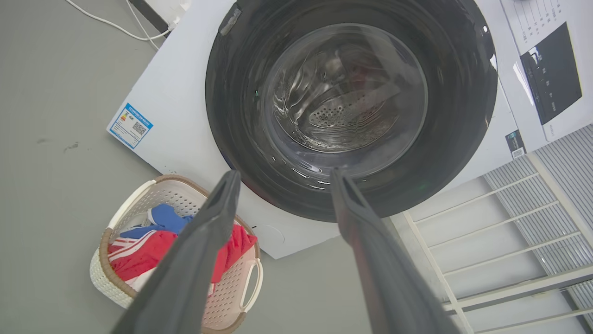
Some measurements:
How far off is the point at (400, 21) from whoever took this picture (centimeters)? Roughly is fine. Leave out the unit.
32
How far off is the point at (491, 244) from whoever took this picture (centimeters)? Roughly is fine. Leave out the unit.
160
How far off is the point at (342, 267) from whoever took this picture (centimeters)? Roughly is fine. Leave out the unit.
109
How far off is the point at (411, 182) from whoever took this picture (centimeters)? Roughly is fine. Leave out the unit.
45
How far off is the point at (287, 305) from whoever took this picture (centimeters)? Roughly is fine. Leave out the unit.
72
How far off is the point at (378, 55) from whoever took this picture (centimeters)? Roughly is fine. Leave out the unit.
39
